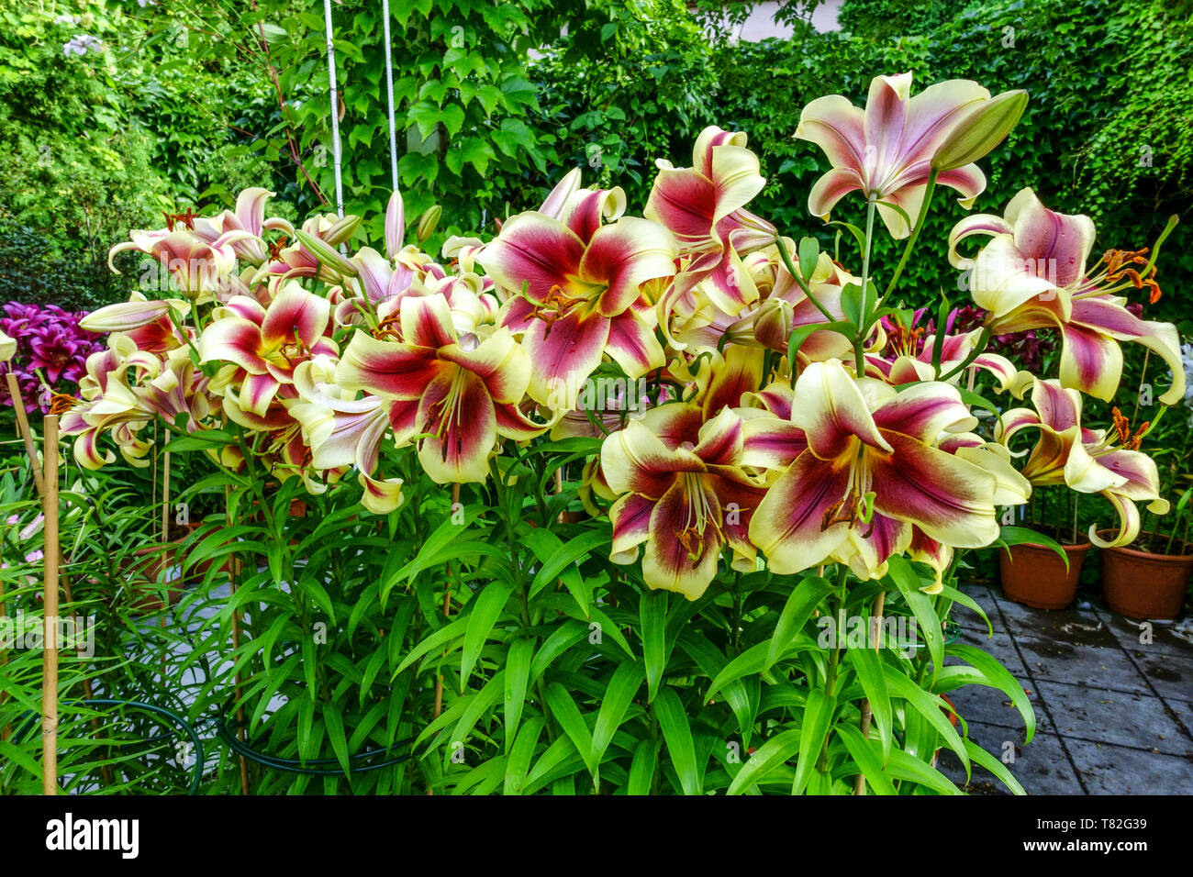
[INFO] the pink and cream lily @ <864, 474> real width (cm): 16.6
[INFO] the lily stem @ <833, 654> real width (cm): 1.0
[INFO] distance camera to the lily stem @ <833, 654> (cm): 68.4
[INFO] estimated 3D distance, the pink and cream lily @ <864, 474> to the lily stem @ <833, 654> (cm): 17.6
